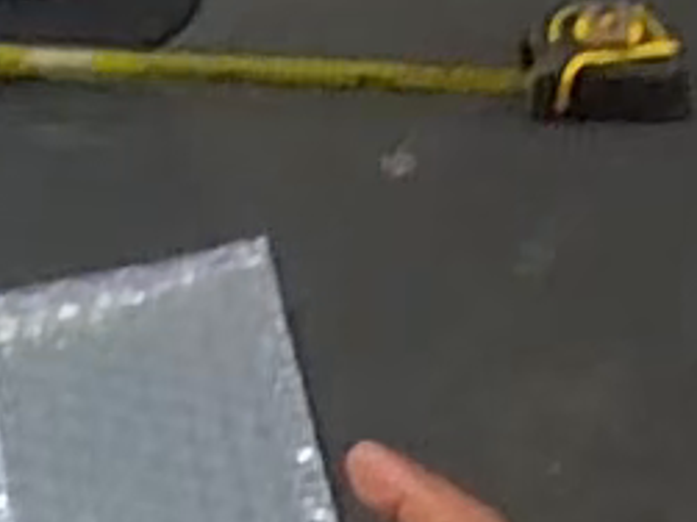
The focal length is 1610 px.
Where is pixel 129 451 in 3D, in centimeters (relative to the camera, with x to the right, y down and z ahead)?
(-6.5, 5.7, 47.9)

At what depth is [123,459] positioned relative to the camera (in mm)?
477

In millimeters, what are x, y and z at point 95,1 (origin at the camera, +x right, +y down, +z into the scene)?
(-110, -114, 699)

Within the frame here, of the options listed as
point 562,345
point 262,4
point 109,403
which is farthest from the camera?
point 262,4

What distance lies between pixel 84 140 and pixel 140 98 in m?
0.034

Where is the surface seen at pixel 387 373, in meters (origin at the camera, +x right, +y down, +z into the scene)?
(0.013, 0.039, 0.559)

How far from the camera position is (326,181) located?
0.626 meters

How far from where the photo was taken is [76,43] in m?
0.670

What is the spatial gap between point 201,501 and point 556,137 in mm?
257

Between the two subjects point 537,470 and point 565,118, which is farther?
point 565,118

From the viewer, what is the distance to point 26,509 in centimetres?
46.4

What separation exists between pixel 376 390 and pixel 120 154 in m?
0.144

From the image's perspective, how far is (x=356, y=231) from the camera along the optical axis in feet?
2.004

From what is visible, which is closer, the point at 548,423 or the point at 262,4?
the point at 548,423

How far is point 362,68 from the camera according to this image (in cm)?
67.0

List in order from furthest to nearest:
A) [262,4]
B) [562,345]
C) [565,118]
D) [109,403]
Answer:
[262,4] → [565,118] → [562,345] → [109,403]

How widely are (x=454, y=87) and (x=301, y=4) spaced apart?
0.100 m

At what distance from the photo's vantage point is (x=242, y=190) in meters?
0.614

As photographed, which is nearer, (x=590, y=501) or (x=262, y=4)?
(x=590, y=501)

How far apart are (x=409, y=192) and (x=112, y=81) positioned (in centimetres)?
12.8

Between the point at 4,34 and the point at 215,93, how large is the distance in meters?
0.102

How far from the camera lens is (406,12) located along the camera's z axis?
2.381 ft

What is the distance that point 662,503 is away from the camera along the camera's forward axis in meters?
0.510
